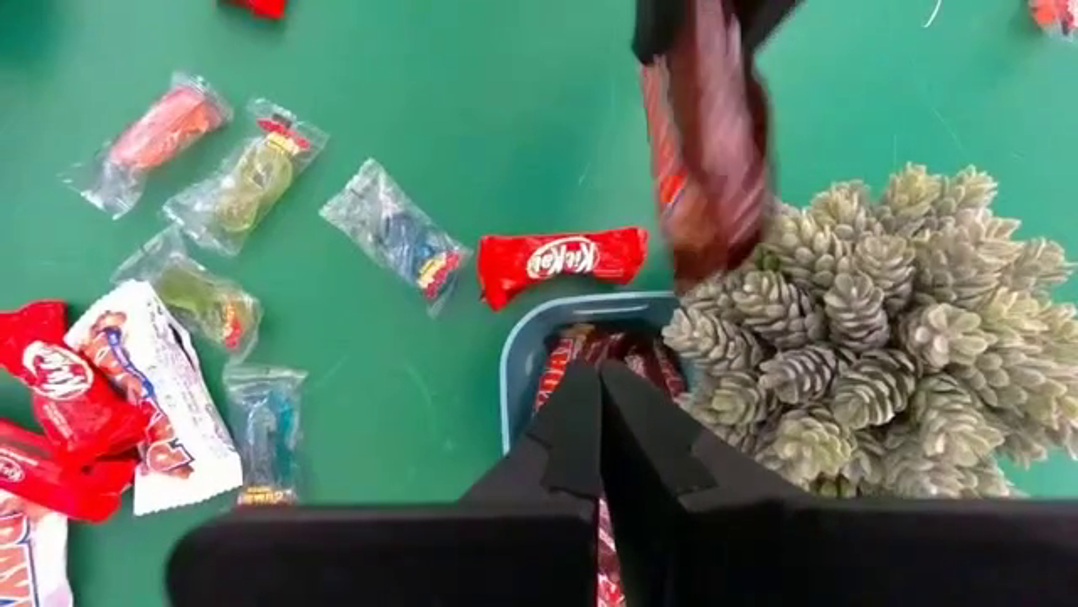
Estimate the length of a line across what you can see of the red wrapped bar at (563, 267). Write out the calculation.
Physical size ≈ 8.1 cm
Endpoints: (477, 273), (643, 263)
Size in pixels = √((643 - 477)² + (273 - 263)²) = 166 px
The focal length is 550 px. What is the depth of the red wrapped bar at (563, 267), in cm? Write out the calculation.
Distance from the camera = focal length × physical size / size in pixels = 550 × 8.1 / 166 = 26.8 cm
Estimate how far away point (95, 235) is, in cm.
25.3
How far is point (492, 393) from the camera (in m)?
0.273
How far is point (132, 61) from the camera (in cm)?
26.4
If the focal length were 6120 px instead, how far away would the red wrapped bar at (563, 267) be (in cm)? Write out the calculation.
Distance from the camera = focal length × physical size / size in pixels = 6120 × 8.1 / 166 = 298.6 cm
